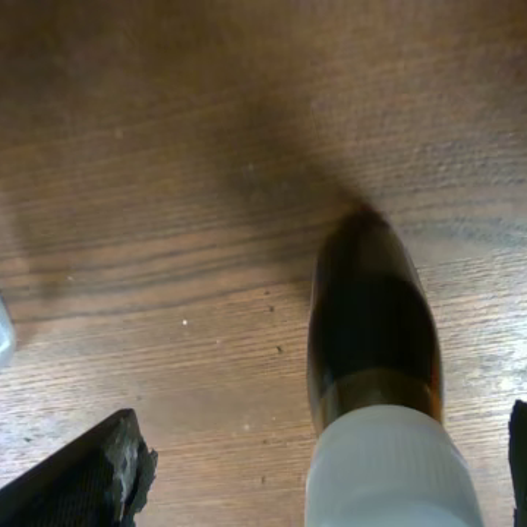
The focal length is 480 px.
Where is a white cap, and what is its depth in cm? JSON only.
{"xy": [390, 476], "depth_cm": 7.3}
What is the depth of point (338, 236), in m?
0.169
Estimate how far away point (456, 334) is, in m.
0.184
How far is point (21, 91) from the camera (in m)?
0.161
